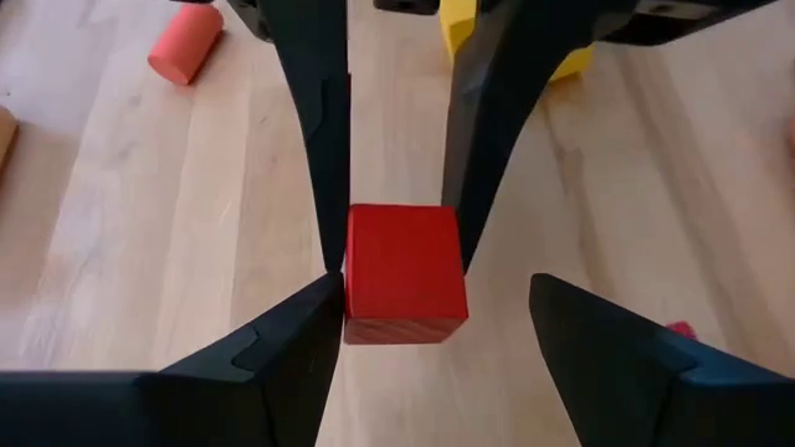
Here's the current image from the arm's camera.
(1) Quick check: is the red block @ (404, 267) narrow enough for fingers that open to 1.3cm?
Solution: No
(2) Consider the red block @ (404, 267). Is the orange cylinder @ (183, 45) to its right or its left in the image?
Solution: left
(3) Destination is the orange cylinder. Moving the red block @ (404, 267) there: closer to the camera or farther from the camera?
Solution: farther
